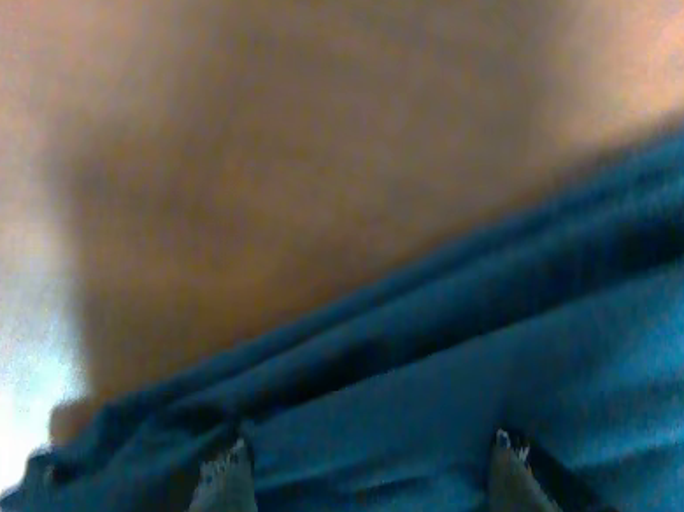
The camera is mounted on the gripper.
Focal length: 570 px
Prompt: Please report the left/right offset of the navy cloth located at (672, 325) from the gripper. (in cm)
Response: For the navy cloth located at (672, 325): 5.9 centimetres right.

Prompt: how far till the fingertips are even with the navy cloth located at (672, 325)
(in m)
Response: Approximately 0.022 metres.

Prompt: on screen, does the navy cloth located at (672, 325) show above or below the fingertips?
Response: In the picture, the navy cloth located at (672, 325) is above the fingertips.

